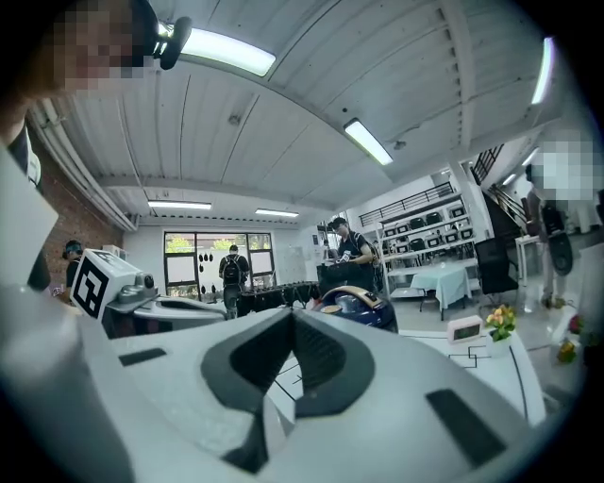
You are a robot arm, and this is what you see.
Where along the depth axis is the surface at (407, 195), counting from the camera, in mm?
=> 6255 millimetres
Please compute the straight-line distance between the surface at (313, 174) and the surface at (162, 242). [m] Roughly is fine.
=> 4.34 metres
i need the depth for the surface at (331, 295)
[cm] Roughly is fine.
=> 46 centimetres
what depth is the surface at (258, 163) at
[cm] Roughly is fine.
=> 213 centimetres
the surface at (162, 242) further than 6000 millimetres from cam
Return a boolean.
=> false
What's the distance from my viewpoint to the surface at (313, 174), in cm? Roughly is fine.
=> 264 centimetres
